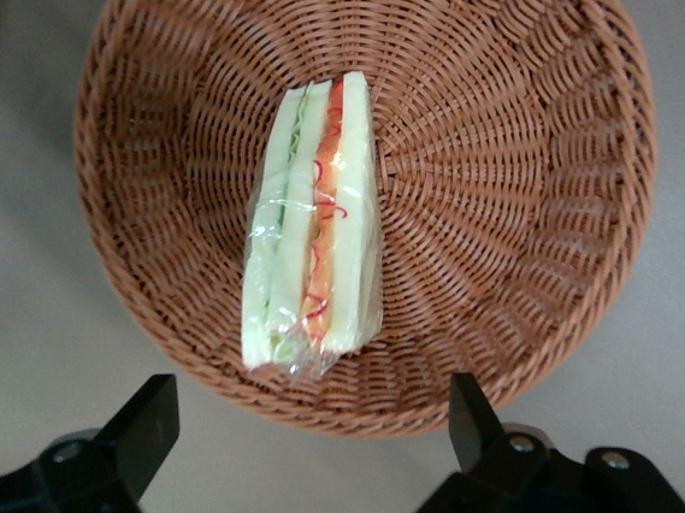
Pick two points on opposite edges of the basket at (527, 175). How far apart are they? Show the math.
Physical size: about 29.1 cm
Opposite edges: (81, 185), (653, 185)
Size in the image = 653 - 81 = 572 px
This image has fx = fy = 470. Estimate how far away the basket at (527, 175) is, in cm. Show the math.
Depth = focal length * physical size / size in the image = 470 * 29.1 / 572 = 23.9 cm
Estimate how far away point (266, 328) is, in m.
0.182
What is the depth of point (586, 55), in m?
0.222
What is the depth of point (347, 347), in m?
0.177
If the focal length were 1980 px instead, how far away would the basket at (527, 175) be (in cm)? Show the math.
Depth = focal length * physical size / size in the image = 1980 * 29.1 / 572 = 100.7 cm
